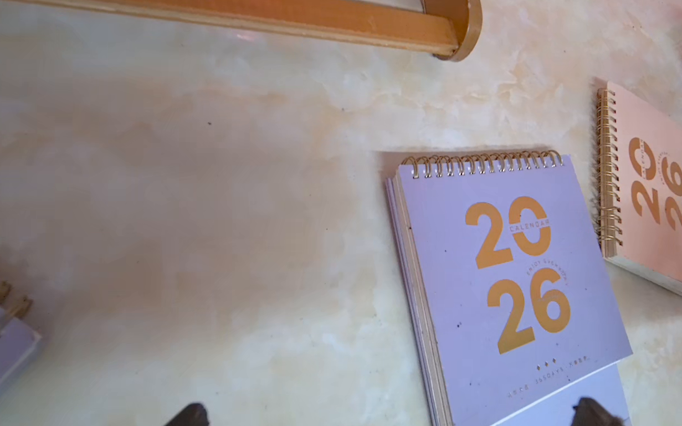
the spot at (x=249, y=90) observed depth = 19.8cm.
direct distance the spot at (x=164, y=221)–the spot at (x=249, y=90) = 7.4cm.
further back: the spot at (x=524, y=155) or the spot at (x=201, y=54) = The spot at (x=524, y=155).
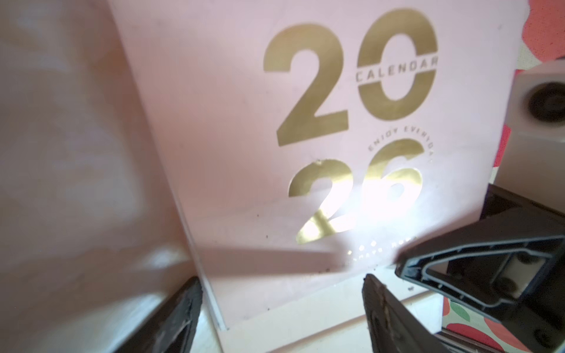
the spot at (x=70, y=196) observed depth = 6.3cm.
direct distance the spot at (x=70, y=196)–the spot at (x=254, y=336) = 11.4cm.
further back: the spot at (x=400, y=59) or the spot at (x=488, y=164) = The spot at (x=488, y=164).
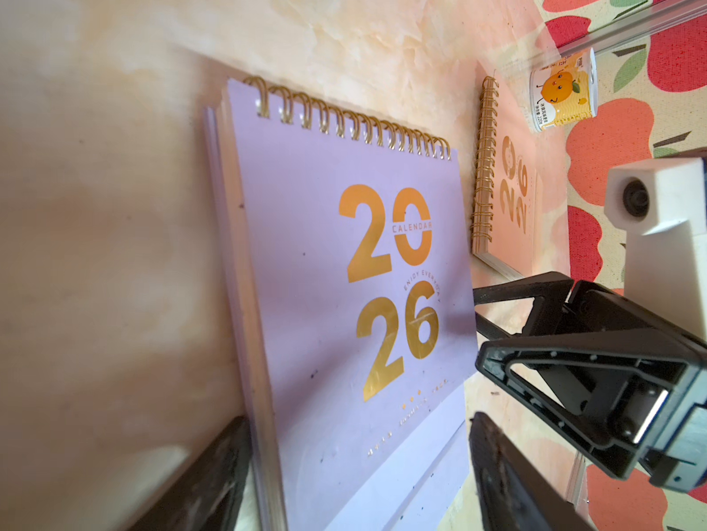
the spot at (x=286, y=426) observed depth = 9.4cm.
direct distance the spot at (x=200, y=137)–the spot at (x=371, y=68) = 9.7cm.
further back: the spot at (x=200, y=137) or the spot at (x=371, y=68) = The spot at (x=371, y=68).
